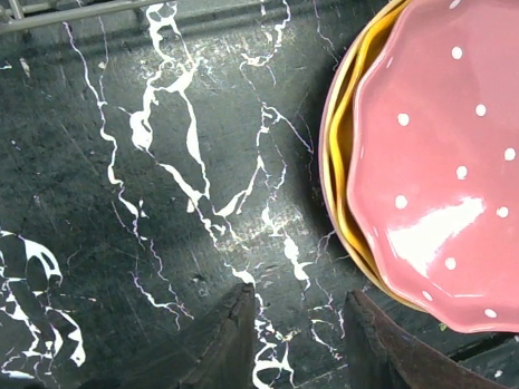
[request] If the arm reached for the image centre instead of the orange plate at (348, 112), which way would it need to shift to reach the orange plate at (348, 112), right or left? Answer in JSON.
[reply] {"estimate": "right"}
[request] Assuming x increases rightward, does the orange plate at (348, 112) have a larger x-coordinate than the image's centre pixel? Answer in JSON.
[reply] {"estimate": "yes"}
